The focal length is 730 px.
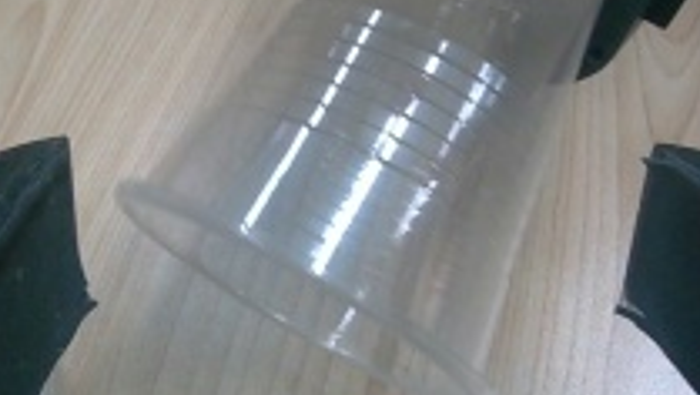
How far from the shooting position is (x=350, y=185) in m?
0.110

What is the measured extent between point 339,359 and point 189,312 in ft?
0.141

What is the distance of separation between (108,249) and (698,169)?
6.41 inches

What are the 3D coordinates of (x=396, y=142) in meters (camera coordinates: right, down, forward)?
(0.007, -0.009, 0.114)

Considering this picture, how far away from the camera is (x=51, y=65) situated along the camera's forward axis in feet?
0.816

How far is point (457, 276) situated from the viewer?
0.116 metres

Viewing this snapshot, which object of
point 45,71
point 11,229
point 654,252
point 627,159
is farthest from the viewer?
point 45,71

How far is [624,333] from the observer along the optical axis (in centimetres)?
18.8

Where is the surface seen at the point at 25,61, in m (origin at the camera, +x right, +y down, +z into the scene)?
(-0.117, -0.049, 0.251)

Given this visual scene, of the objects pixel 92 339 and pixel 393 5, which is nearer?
pixel 393 5

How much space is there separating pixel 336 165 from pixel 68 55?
178 millimetres

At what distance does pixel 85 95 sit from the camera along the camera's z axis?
24.1cm

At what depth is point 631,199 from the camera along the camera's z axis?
0.209m

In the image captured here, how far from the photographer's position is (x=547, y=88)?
0.132m

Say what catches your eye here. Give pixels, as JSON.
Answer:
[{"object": "clear cup", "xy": [400, 142]}]

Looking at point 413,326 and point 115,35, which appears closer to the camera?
point 413,326

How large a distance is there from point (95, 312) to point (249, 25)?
0.114 metres

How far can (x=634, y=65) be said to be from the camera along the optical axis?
235 mm
